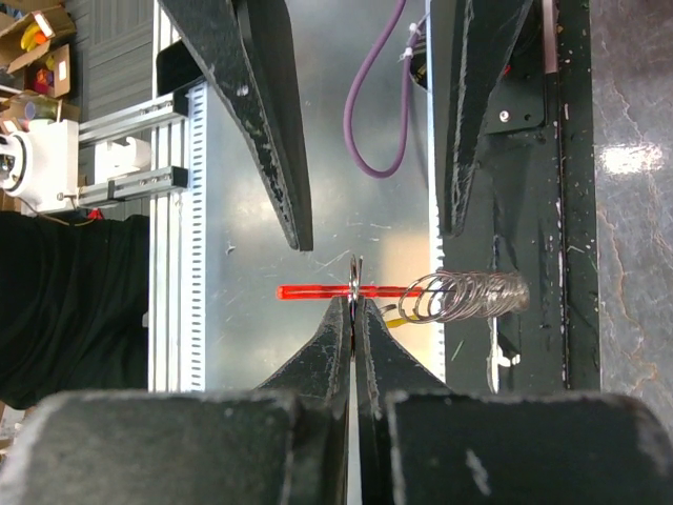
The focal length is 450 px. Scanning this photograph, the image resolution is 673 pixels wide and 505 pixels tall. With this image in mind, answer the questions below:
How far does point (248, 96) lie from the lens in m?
0.099

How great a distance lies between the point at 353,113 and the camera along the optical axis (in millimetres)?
529

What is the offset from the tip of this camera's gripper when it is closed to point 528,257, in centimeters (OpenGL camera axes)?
(17.6, 1.3, -27.0)

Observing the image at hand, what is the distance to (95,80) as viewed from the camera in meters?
2.308

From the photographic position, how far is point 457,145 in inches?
4.15

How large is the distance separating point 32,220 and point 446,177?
3.373 feet

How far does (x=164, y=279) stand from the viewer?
0.702 m

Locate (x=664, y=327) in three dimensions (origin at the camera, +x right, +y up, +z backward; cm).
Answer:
(27.2, -6.3, -36.0)

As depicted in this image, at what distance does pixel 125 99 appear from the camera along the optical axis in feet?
7.103

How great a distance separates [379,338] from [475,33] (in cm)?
6.8

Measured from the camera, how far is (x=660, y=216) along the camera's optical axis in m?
0.363

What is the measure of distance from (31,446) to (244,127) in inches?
3.26

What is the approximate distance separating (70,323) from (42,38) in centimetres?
216.3

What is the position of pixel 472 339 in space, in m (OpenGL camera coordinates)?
(0.135, -0.086, -0.442)

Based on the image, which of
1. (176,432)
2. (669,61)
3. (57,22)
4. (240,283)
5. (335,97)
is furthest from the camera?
(57,22)

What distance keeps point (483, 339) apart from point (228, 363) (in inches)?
13.81

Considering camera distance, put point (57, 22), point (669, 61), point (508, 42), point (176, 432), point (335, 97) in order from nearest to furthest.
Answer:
point (176, 432), point (508, 42), point (669, 61), point (335, 97), point (57, 22)

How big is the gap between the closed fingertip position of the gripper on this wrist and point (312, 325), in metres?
0.409

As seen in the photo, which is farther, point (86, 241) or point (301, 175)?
point (86, 241)

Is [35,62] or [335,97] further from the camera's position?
[35,62]

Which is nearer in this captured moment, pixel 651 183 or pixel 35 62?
pixel 651 183

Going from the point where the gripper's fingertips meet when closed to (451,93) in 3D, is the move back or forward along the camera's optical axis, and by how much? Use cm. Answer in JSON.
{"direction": "back", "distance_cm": 5.1}

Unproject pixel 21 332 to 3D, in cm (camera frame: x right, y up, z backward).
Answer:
(-55.4, -14.2, -82.1)

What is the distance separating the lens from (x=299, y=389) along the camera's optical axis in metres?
0.079

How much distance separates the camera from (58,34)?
231.5cm

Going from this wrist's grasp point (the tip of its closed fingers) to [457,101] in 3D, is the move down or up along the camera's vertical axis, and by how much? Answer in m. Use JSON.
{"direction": "up", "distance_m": 0.051}

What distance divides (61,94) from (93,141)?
1930mm
